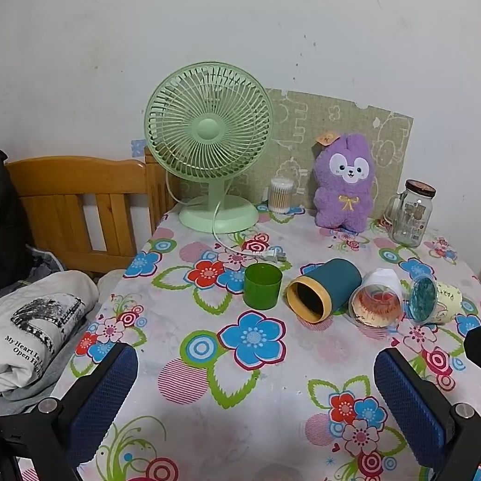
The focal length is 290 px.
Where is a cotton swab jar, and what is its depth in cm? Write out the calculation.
Location: (280, 195)
Endpoints: (276, 213), (284, 177)
Apparent size = sqrt((284 - 276)^2 + (213 - 177)^2) = 37 px
True size: about 8.7 cm
Distance from the camera = focal length * true size / apparent size = 290 * 8.7 / 37 = 68.2 cm
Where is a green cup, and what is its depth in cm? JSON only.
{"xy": [262, 286], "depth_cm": 37.2}
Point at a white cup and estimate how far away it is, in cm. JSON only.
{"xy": [377, 302], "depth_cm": 38.3}
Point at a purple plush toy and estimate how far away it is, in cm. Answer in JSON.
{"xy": [344, 181], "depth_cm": 57.4}
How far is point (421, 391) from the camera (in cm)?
7.5
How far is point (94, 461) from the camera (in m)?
0.192
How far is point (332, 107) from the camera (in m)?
0.570
